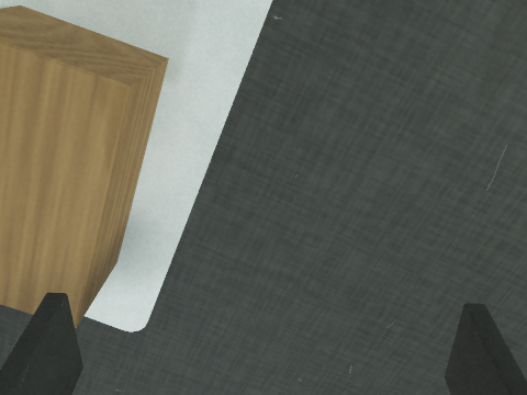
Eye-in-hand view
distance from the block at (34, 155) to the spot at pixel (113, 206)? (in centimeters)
3.1 cm
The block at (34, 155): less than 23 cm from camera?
Yes
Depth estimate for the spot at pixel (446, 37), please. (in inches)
6.8 in
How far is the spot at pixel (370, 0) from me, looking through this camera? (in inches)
6.7 in
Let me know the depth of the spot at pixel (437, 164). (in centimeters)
19.2 cm
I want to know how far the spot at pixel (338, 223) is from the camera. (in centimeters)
20.6 cm
